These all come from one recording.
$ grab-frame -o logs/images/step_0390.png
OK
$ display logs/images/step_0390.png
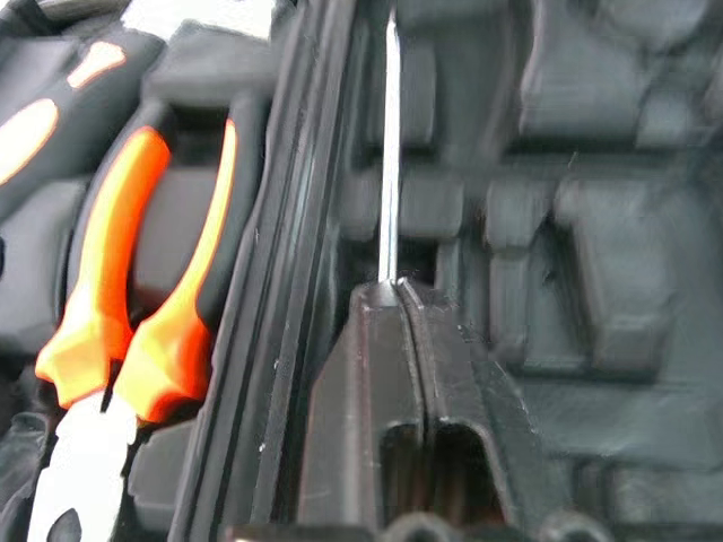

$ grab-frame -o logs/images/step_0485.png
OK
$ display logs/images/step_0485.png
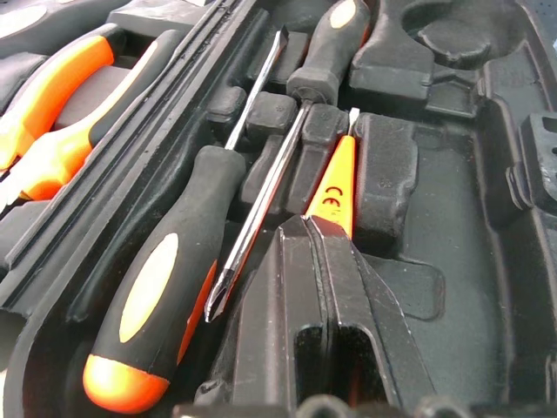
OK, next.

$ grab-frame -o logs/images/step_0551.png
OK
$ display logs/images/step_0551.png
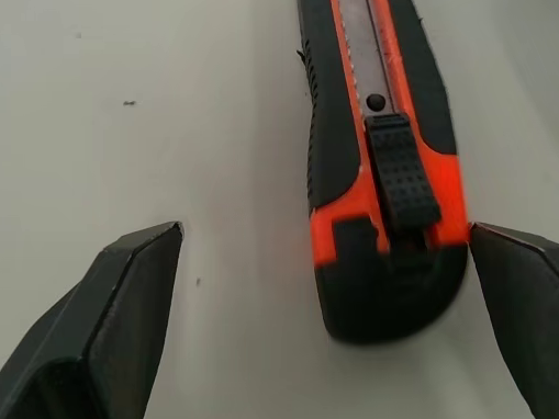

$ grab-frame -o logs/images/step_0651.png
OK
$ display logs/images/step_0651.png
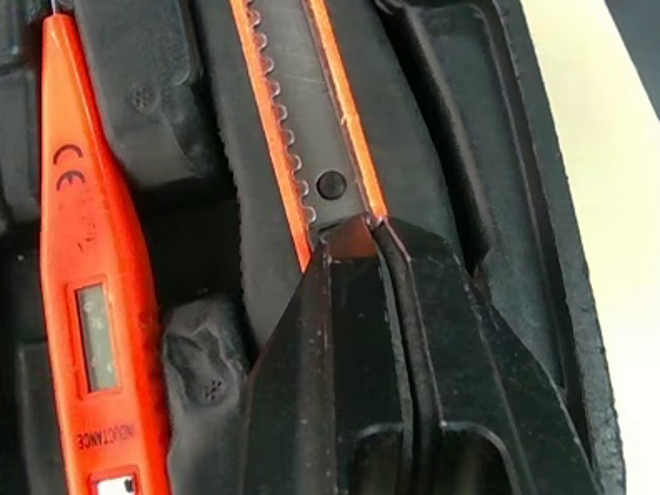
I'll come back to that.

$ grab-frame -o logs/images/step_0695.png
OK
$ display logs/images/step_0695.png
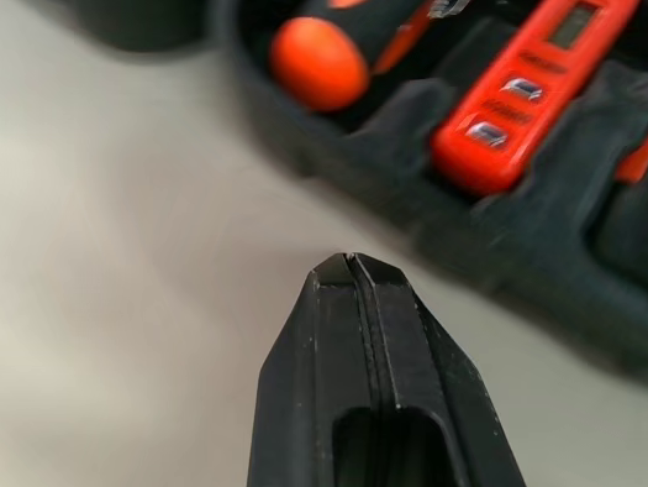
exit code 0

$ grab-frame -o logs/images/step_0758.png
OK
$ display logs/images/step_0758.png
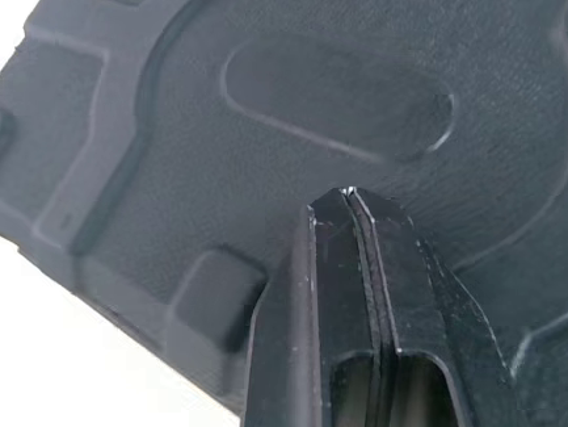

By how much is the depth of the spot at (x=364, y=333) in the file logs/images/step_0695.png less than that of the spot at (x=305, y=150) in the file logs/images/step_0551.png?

5 cm

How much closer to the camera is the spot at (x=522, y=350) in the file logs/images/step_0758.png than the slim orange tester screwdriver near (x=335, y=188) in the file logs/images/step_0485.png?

3 cm

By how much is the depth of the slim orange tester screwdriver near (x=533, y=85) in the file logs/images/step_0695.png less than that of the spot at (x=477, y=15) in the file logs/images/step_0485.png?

8 cm

